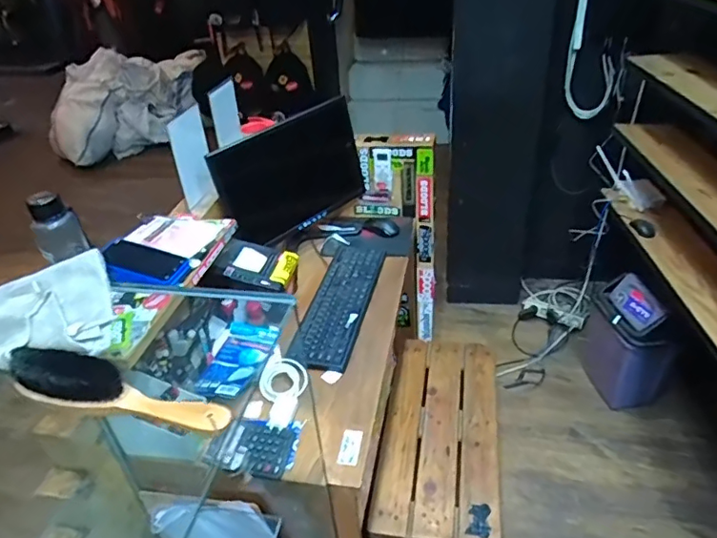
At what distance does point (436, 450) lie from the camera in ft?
4.234

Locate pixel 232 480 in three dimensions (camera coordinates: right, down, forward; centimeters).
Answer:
(-23.4, 39.1, 98.8)

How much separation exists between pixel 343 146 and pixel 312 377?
0.856 meters

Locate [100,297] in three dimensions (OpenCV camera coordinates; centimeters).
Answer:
(-32.8, 3.6, 67.8)

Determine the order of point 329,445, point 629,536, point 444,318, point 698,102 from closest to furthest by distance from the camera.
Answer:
1. point 329,445
2. point 698,102
3. point 629,536
4. point 444,318

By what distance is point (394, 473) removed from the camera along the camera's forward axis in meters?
1.212

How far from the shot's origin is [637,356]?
1792 mm

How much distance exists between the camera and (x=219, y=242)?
1127mm

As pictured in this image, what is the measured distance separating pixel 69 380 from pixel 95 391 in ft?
0.091

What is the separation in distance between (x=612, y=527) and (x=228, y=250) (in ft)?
4.750

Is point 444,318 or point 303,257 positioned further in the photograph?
point 444,318

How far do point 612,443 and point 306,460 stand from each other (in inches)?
55.16

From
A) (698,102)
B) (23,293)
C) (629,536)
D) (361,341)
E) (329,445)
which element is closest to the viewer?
(23,293)

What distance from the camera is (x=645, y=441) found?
1.895 metres

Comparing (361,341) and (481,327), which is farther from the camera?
(481,327)

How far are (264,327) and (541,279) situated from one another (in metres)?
1.841

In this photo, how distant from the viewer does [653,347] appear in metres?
1.756

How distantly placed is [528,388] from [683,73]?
47.90 inches

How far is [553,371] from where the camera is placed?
221.2cm

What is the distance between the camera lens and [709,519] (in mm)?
1653

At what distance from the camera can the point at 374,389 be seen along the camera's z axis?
111.4 centimetres

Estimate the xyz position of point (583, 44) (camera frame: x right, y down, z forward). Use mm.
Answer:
(885, -885, 2102)

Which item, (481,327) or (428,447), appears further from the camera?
(481,327)
